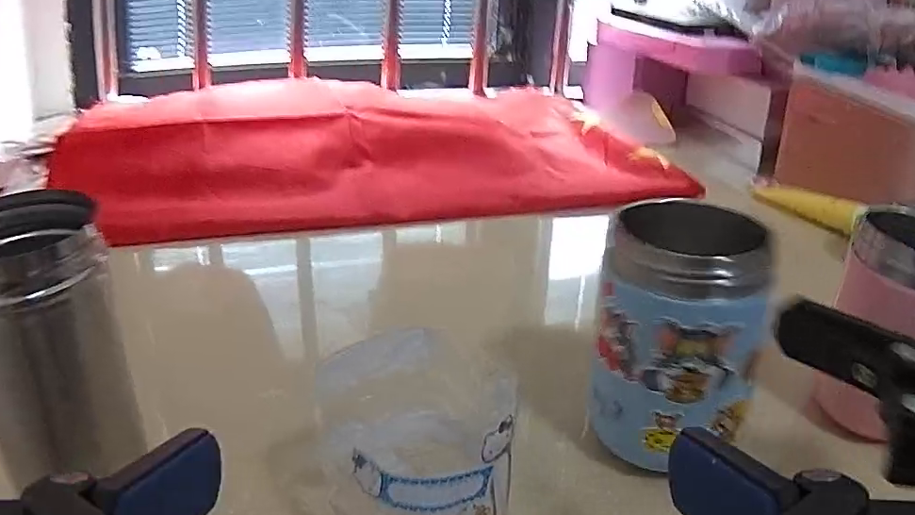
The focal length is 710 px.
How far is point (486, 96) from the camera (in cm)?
102.5
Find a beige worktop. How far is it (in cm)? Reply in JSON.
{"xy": [260, 291], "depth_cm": 48.3}
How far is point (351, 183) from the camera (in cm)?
66.1
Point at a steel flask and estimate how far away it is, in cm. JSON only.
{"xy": [36, 329], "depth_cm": 20.5}
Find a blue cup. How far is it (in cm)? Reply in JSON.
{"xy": [681, 335], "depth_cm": 28.9}
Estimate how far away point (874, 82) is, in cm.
63.3
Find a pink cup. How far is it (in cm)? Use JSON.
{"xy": [880, 295], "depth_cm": 31.7}
